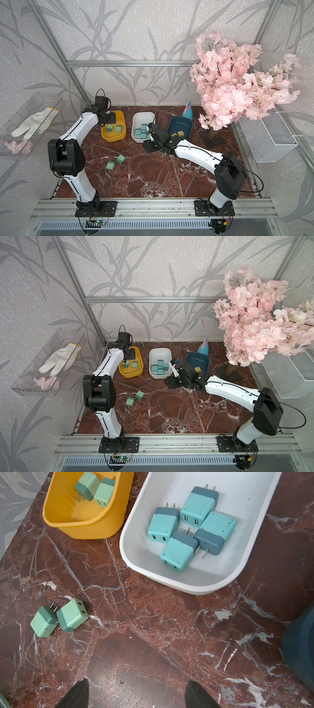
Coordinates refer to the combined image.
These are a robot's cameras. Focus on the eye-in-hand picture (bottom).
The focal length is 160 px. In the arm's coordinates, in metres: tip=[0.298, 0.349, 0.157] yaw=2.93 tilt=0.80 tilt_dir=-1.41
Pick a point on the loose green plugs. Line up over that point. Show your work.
Loose green plugs: pixel (73, 614)
Spot straight below the gripper: (172, 663)
Gap right in the picture ~ -0.164 m
Gap up in the picture ~ 0.071 m
Picture right, in the arm's axes = (cos(yaw), sin(yaw)) = (cos(2.93), sin(2.93)) = (-0.978, 0.210)
Picture up, in the arm's axes = (-sin(yaw), cos(yaw)) = (-0.210, -0.978)
Move = gap right * picture right + gap up * picture up = -0.164 * (-0.978, 0.210) + 0.071 * (-0.210, -0.978) = (0.145, -0.104) m
Goal = tip + move = (0.298, 0.349) + (0.145, -0.104) = (0.443, 0.245) m
Length of the move = sqrt(0.145**2 + (-0.104)**2) = 0.178 m
Lined up to begin with (within 0.02 m)? 0.178 >= 0.02, so no
